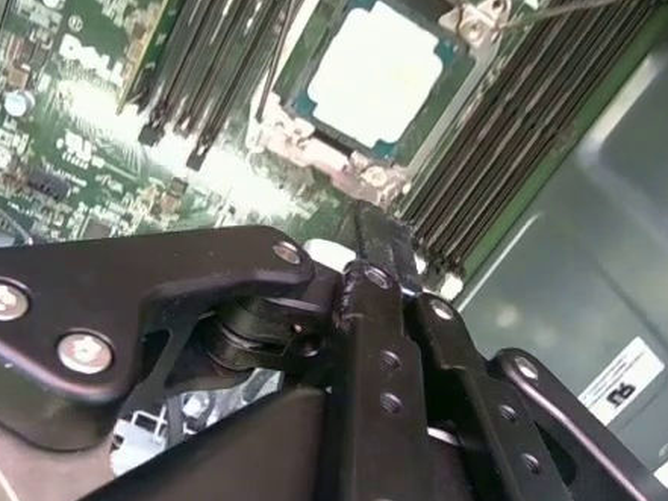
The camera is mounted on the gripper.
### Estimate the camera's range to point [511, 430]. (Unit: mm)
around 89 mm

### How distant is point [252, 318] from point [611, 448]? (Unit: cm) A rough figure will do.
around 7 cm

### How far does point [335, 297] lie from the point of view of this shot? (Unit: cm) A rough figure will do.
around 12 cm

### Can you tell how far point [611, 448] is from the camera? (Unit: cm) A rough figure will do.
around 10 cm

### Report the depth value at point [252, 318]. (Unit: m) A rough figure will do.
around 0.11 m

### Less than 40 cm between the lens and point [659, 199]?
yes

